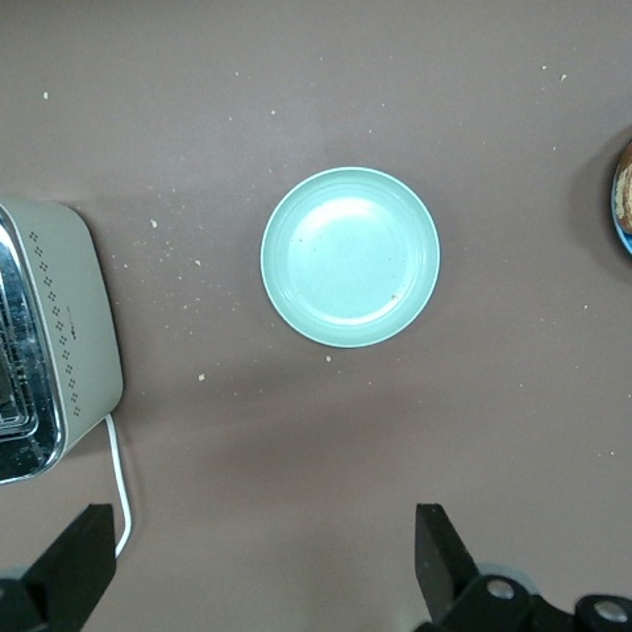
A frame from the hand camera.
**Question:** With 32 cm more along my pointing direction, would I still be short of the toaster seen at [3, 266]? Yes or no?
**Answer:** no

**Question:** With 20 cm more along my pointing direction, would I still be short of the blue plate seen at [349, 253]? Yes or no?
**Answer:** yes

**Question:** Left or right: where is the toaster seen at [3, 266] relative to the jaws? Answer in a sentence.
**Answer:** Measured against the claw, the toaster seen at [3, 266] lies left.

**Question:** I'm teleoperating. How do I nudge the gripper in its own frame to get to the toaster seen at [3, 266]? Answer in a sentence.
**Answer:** Measured from the fingertips in the gripper's own frame, the toaster seen at [3, 266] lies 0.226 m to the left, 0.085 m up and 0.248 m forward.

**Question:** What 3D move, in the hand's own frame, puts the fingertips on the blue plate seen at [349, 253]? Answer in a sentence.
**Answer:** Using the gripper's own axes, the move from the fingertips to the blue plate seen at [349, 253] is 0.067 m to the right, 0.103 m up and 0.432 m forward.

